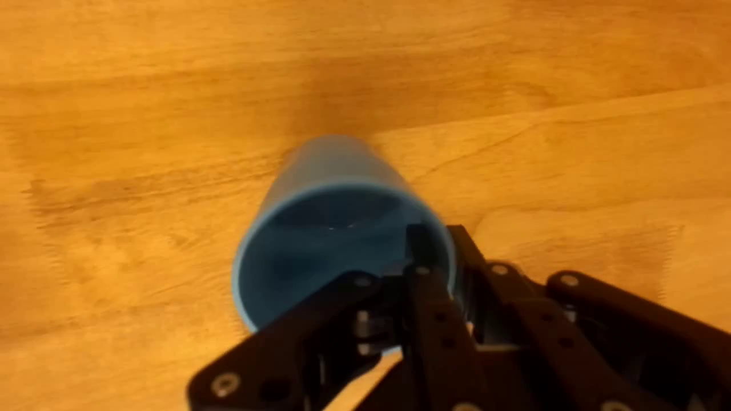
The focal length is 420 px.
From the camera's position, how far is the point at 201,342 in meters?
0.249

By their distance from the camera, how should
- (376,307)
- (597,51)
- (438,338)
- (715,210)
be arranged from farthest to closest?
1. (715,210)
2. (597,51)
3. (376,307)
4. (438,338)

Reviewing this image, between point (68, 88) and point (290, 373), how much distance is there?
0.188 m

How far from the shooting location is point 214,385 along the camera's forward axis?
0.268 ft

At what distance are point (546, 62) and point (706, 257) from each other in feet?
0.571

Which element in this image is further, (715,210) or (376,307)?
(715,210)

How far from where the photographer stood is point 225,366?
0.087 metres

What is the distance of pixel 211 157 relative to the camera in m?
0.214

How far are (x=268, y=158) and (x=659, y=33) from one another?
21.6 centimetres

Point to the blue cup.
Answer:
(328, 233)

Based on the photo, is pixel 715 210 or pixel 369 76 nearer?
pixel 369 76

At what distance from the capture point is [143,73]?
19.8cm

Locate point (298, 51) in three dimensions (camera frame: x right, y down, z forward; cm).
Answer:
(-3.3, -7.6, 20.4)

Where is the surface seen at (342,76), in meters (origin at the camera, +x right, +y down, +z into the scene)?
(-0.012, -0.066, 0.210)

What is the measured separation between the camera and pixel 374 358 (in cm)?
12.3

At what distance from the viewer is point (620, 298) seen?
11.2cm

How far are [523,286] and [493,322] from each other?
0.013m

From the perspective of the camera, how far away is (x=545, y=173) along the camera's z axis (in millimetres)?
240
